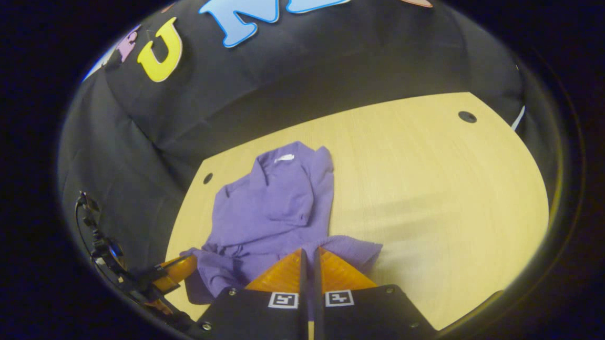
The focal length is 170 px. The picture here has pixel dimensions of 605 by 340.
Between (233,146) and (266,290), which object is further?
(233,146)

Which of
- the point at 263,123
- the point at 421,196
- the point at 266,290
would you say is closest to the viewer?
the point at 266,290

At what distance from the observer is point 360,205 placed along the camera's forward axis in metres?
0.263

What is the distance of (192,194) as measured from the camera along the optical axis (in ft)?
1.819

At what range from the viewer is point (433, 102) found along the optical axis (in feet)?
1.108

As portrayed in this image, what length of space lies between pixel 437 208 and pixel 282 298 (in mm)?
256

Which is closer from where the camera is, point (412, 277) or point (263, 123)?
point (412, 277)

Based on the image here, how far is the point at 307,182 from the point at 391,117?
296mm

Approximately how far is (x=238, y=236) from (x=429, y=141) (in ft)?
1.436

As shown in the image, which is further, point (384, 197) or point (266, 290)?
point (384, 197)

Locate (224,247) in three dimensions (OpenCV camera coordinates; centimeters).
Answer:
(-15.6, 17.2, 27.5)

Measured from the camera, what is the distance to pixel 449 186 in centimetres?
20.1

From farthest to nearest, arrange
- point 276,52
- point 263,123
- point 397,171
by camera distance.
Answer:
point 263,123 → point 276,52 → point 397,171

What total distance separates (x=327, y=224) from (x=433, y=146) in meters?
0.276

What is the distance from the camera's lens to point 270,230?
26.2cm

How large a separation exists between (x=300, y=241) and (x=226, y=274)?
0.132 m

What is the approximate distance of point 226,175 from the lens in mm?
519

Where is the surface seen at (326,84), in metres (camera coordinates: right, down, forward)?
(0.060, -0.257, 0.390)

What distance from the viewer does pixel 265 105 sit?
46.3cm

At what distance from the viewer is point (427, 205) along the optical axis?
0.206 metres

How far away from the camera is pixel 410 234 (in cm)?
19.1

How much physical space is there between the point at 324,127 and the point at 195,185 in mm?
560

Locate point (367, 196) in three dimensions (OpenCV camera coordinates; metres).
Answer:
(0.110, 0.051, 0.268)
